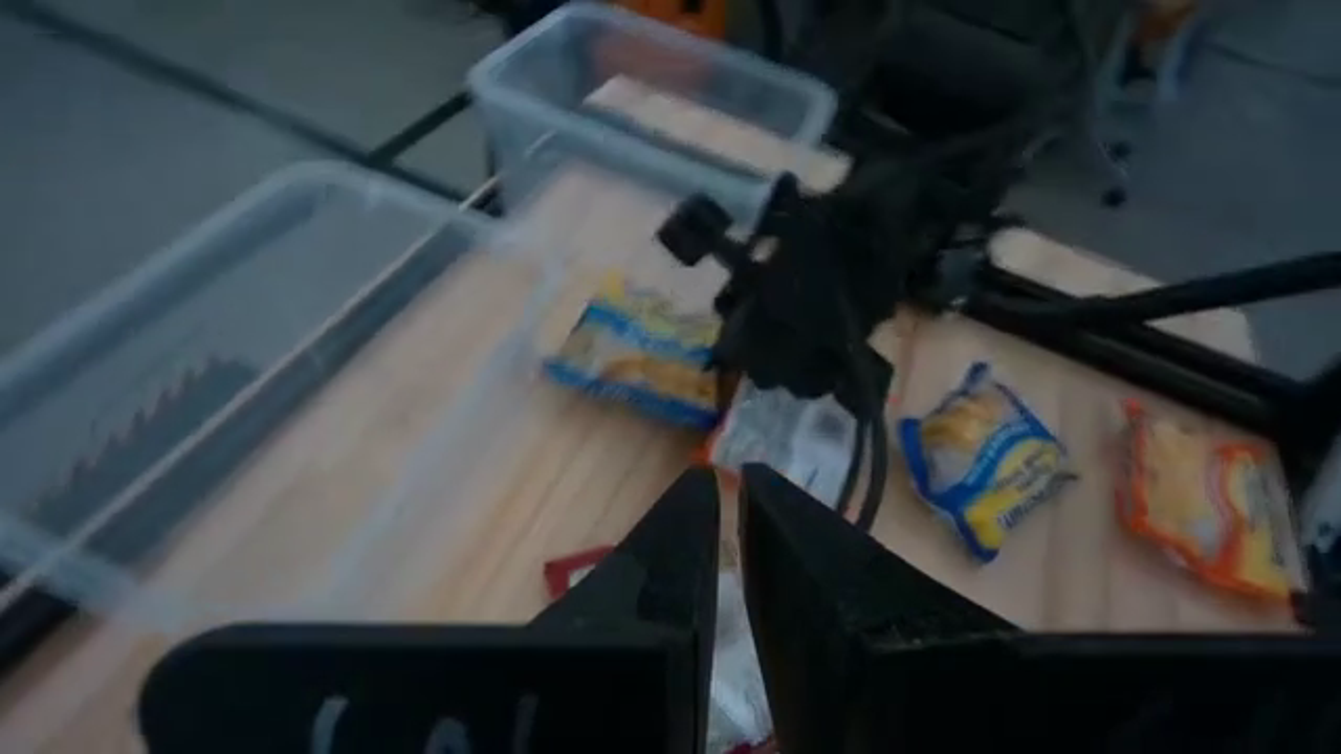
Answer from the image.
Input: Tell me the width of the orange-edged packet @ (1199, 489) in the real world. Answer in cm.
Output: ~15.0 centimeters
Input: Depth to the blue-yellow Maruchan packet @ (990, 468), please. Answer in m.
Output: ~0.487 meters
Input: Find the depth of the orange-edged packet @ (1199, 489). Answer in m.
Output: ~0.513 meters
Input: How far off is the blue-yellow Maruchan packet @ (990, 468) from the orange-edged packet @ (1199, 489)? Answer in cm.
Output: ~17.6 centimeters
